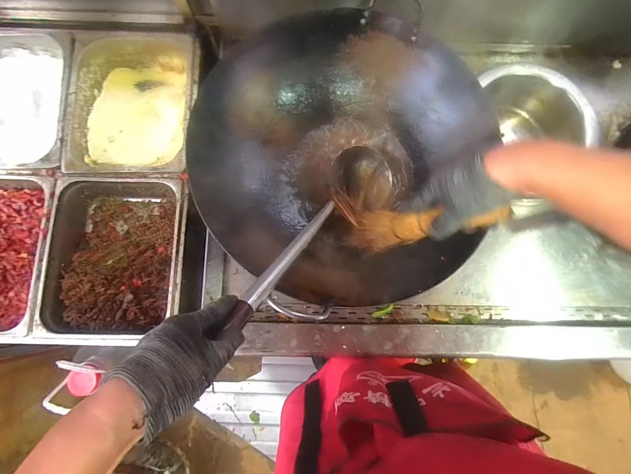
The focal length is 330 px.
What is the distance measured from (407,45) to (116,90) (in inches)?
26.83

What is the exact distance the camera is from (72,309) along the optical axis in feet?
2.129

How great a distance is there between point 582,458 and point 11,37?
2120mm

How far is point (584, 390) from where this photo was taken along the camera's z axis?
1.263 m

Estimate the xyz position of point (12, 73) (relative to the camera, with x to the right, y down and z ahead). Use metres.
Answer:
(-0.705, -0.382, 0.763)

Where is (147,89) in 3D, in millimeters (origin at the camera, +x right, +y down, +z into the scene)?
(-414, -365, 810)

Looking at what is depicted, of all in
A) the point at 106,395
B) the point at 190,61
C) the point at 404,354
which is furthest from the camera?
the point at 190,61

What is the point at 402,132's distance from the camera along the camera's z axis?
63.2 centimetres

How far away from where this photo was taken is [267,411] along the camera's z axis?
49.57 inches

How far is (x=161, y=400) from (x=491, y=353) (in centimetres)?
58.3

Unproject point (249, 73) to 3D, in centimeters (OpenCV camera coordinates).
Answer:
(-11.1, -27.7, 55.4)

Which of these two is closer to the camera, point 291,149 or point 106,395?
point 106,395

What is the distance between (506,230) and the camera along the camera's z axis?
0.678 metres

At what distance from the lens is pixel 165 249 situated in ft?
2.320

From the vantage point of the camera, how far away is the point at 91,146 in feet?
2.399

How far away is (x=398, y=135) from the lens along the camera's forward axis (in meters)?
0.637

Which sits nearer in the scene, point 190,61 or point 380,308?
point 380,308

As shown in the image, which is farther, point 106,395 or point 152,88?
point 152,88

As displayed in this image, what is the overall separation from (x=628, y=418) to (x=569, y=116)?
1.308 m

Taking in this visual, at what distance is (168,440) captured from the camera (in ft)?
3.898

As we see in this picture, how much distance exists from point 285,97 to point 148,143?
1.181 ft

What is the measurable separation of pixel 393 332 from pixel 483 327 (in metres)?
0.174

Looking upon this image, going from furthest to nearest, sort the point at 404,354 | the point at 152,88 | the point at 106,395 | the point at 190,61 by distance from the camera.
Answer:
the point at 152,88 → the point at 190,61 → the point at 404,354 → the point at 106,395
